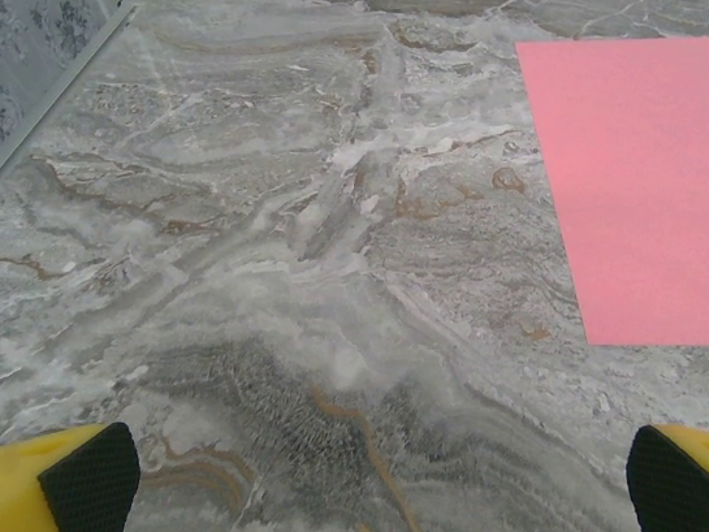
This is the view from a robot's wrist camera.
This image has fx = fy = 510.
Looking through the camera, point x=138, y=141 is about 25.7 centimeters away.
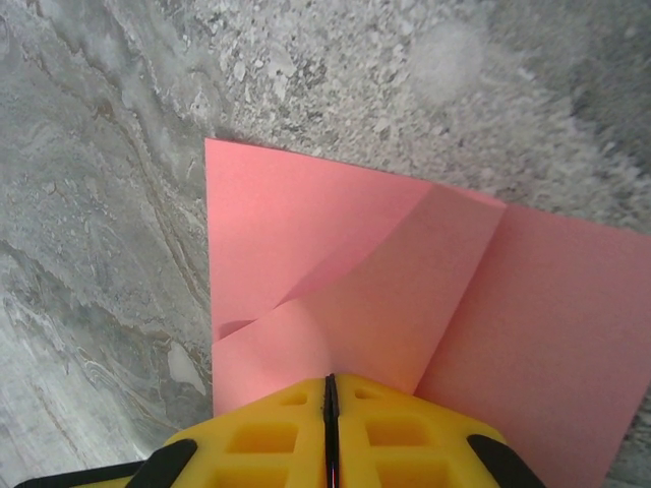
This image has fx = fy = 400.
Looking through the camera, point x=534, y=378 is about 6.6 centimeters away.
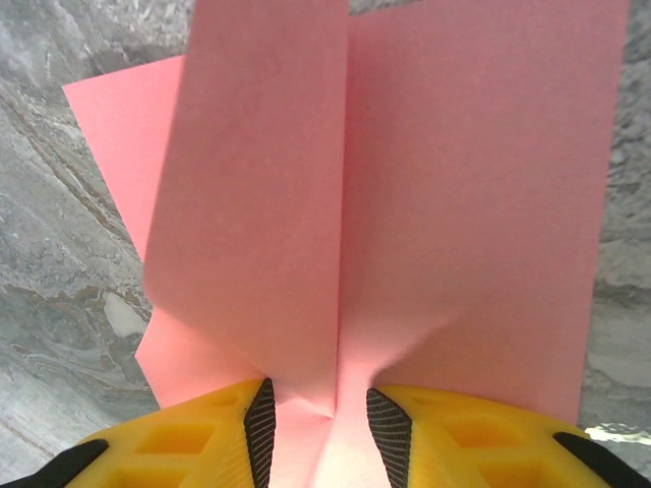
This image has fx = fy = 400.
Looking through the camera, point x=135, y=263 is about 10.8 centimeters away.
